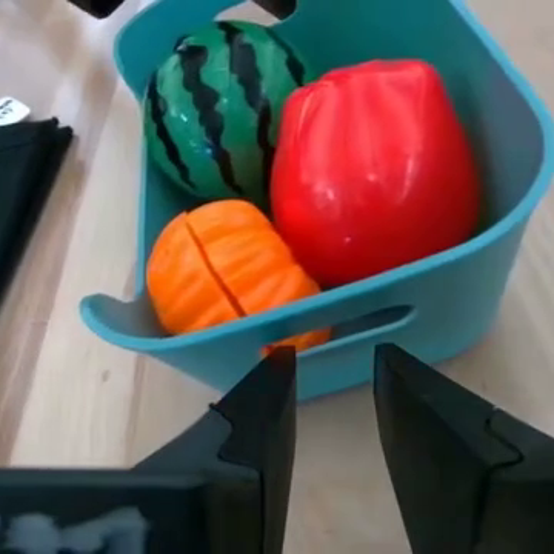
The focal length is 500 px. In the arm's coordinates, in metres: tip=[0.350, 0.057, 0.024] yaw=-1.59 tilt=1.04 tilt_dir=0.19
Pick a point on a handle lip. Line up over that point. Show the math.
Handle lip: at (328, 327)
Spot straight below the gripper: (333, 362)
Gap right in the image ≈ 0.002 m
Gap up in the image ≈ 0.004 m
Image right, in the arm's axes = (cos(yaw), sin(yaw)) = (cos(-1.59), sin(-1.59)) = (-0.019, -1.000)
Image up, in the arm's axes = (-sin(yaw), cos(yaw)) = (1.000, -0.019)
Move = gap right × image right + gap up × image up = 0.002 × (-0.019, -1.000) + 0.004 × (1.000, -0.019) = (0.004, -0.002) m
Goal = tip + move = (0.350, 0.057) + (0.004, -0.002) = (0.354, 0.055) m
Distance to move = √(0.004² + (-0.002)²) = 0.004 m
Lined up before moving (within 0.02 m)? 0.004 < 0.02, so yes
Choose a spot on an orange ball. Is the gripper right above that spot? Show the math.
Orange ball: at (222, 270)
Spot straight below the gripper: (333, 362)
Gap right in the image ≈ -0.022 m
Gap up in the image ≈ 0.022 m
Image right, in the arm's axes = (cos(yaw), sin(yaw)) = (cos(-1.59), sin(-1.59)) = (-0.019, -1.000)
Image up, in the arm's axes = (-sin(yaw), cos(yaw)) = (1.000, -0.019)
Move = gap right × image right + gap up × image up = -0.022 × (-0.019, -1.000) + 0.022 × (1.000, -0.019) = (0.022, 0.022) m
Goal = tip + move = (0.350, 0.057) + (0.022, 0.022) = (0.372, 0.079) m
Distance to move = √(0.022² + 0.022²) = 0.031 m
Lined up (within 0.02 m)? 0.031 ≥ 0.02, so no
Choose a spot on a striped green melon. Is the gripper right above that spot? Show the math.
Striped green melon: at (222, 85)
Spot straight below the gripper: (333, 362)
Gap right in the image ≈ -0.023 m
Gap up in the image ≈ 0.084 m
Image right, in the arm's axes = (cos(yaw), sin(yaw)) = (cos(-1.59), sin(-1.59)) = (-0.019, -1.000)
Image up, in the arm's axes = (-sin(yaw), cos(yaw)) = (1.000, -0.019)
Move = gap right × image right + gap up × image up = -0.023 × (-0.019, -1.000) + 0.084 × (1.000, -0.019) = (0.084, 0.021) m
Goal = tip + move = (0.350, 0.057) + (0.084, 0.021) = (0.434, 0.078) m
Distance to move = √(0.084² + 0.021²) = 0.087 m
Lined up (within 0.02 m)? 0.087 ≥ 0.02, so no
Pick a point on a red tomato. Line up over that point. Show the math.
Red tomato: at (373, 162)
Spot straight below the gripper: (333, 362)
Gap right in the image ≈ 0.016 m
Gap up in the image ≈ 0.039 m
Image right, in the arm's axes = (cos(yaw), sin(yaw)) = (cos(-1.59), sin(-1.59)) = (-0.019, -1.000)
Image up, in the arm's axes = (-sin(yaw), cos(yaw)) = (1.000, -0.019)
Move = gap right × image right + gap up × image up = 0.016 × (-0.019, -1.000) + 0.039 × (1.000, -0.019) = (0.039, -0.017) m
Goal = tip + move = (0.350, 0.057) + (0.039, -0.017) = (0.389, 0.040) m
Distance to move = √(0.039² + (-0.017)²) = 0.043 m
Lined up before moving (within 0.02 m)? 0.043 ≥ 0.02, so no
